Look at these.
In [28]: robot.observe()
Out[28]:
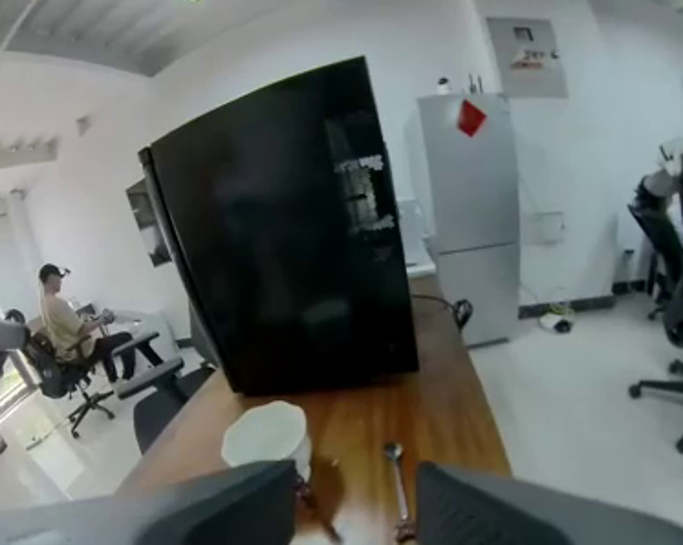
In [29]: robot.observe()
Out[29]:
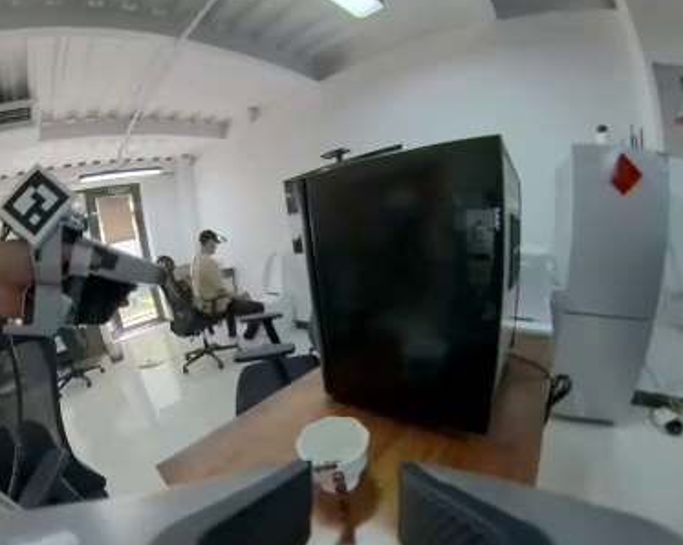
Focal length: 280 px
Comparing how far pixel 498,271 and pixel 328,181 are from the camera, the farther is pixel 328,181.
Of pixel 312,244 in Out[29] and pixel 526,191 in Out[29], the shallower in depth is pixel 312,244 in Out[29].
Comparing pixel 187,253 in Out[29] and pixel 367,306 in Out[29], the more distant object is pixel 187,253 in Out[29].
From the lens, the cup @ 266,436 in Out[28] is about 312 mm away.
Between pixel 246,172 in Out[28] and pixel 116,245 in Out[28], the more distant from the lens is pixel 116,245 in Out[28].
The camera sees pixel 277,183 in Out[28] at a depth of 373 mm.
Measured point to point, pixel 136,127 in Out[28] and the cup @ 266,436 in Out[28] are 3087 mm apart.
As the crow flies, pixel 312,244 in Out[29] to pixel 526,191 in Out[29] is 1770 mm.
